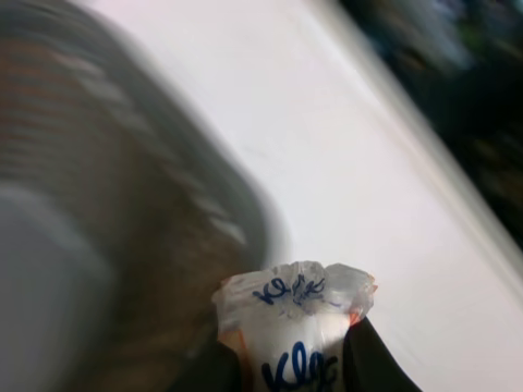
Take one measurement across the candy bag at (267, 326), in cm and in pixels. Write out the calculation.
Physical span ≈ 2.8 cm
Endpoints: (219, 326), (349, 326)
Span in the image = 349 − 219 = 130 px
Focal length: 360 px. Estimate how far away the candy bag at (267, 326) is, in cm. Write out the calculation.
Depth = focal length × physical span ÷ span in the image = 360 × 2.8 ÷ 130 = 7.8 cm
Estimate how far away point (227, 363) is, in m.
0.065
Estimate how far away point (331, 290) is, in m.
0.080
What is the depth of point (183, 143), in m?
0.331
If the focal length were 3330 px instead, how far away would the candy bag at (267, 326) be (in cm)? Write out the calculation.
Depth = focal length × physical span ÷ span in the image = 3330 × 2.8 ÷ 130 = 71.7 cm
